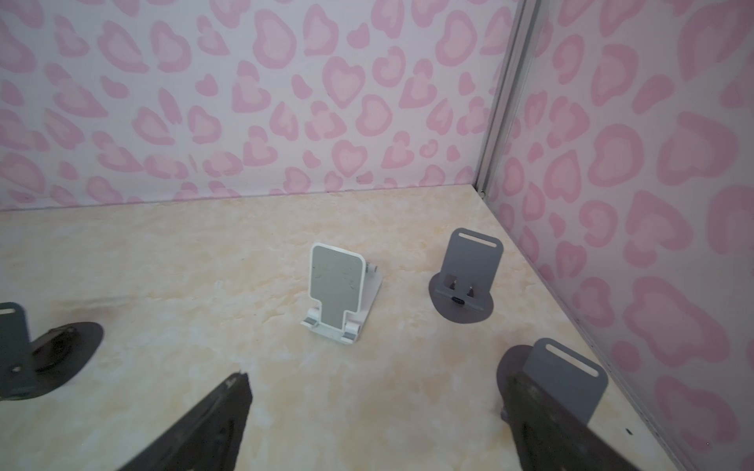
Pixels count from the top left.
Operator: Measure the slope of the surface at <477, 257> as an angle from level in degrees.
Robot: 63
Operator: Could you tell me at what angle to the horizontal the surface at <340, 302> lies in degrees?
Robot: 69
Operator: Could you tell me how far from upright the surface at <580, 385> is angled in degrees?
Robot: 37
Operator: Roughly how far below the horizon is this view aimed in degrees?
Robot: 40
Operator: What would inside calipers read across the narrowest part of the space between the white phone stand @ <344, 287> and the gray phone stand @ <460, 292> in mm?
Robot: 67
